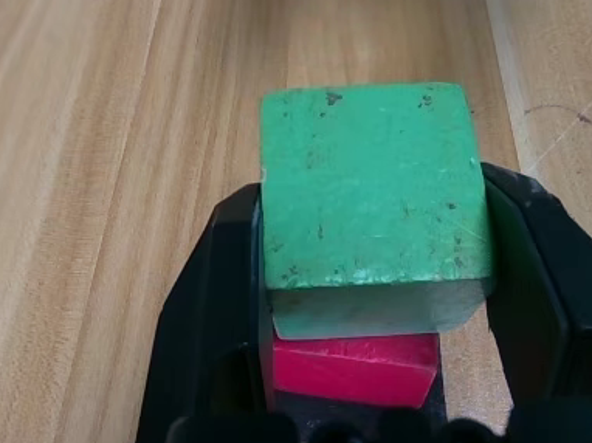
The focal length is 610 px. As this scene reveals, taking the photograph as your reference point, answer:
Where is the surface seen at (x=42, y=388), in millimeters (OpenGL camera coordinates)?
(-72, -47, -176)

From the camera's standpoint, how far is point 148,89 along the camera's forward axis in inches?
9.00

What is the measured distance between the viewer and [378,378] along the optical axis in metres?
0.142

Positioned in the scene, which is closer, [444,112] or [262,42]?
[444,112]

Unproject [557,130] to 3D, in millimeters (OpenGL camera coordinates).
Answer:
(90, 31, -207)

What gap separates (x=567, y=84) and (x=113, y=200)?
165 millimetres

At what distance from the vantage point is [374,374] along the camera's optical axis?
0.458ft

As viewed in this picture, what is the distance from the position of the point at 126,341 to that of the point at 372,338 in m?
0.081

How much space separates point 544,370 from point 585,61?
17.0cm

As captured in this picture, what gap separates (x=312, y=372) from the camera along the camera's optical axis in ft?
0.480

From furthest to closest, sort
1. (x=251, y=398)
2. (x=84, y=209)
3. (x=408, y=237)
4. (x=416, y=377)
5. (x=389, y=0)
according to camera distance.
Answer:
1. (x=389, y=0)
2. (x=84, y=209)
3. (x=416, y=377)
4. (x=408, y=237)
5. (x=251, y=398)

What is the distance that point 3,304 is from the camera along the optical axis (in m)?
0.189

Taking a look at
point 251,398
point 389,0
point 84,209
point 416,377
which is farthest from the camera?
point 389,0

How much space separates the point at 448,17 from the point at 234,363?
0.193 m

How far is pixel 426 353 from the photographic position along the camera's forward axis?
13.3 centimetres

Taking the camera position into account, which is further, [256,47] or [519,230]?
[256,47]

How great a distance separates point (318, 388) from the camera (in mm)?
155

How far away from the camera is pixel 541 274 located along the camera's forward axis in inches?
3.59

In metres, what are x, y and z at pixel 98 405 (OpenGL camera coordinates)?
(-0.055, -0.051, -0.173)

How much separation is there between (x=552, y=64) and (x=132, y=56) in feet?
0.527

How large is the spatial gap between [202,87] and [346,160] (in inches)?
4.89

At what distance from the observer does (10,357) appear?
0.181 metres

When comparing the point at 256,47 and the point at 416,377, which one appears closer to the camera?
the point at 416,377
